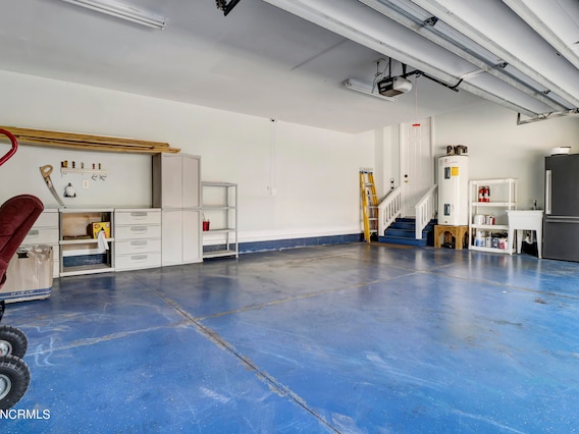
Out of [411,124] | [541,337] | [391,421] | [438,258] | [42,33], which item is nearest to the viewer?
[391,421]

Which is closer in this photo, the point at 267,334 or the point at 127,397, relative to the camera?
the point at 127,397

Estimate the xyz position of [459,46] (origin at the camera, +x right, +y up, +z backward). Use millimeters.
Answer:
(1680, 1691, -3268)

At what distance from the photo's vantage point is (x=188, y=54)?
421 centimetres

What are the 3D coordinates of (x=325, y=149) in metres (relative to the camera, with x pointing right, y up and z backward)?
(0.95, 1.78, -8.63)

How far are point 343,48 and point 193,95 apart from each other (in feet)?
9.68

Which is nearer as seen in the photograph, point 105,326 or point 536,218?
point 105,326

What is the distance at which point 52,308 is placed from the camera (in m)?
3.37

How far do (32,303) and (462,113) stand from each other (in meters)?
9.18

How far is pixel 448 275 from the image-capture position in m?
4.94

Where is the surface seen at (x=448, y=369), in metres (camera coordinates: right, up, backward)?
(1.04, -1.00, -2.16)

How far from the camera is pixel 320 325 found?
2.93 meters

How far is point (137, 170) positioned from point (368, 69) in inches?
165

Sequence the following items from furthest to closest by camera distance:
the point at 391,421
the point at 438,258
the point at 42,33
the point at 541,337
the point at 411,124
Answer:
the point at 411,124, the point at 438,258, the point at 42,33, the point at 541,337, the point at 391,421

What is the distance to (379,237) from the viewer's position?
915 cm

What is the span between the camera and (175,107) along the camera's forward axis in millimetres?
6160

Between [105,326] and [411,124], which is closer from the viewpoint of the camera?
[105,326]

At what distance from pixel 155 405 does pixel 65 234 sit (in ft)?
14.6

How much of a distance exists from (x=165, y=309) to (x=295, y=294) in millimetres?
1453

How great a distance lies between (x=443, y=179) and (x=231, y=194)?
5042 millimetres

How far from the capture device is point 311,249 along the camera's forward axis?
790 centimetres

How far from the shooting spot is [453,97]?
5.81m

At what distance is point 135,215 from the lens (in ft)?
17.1
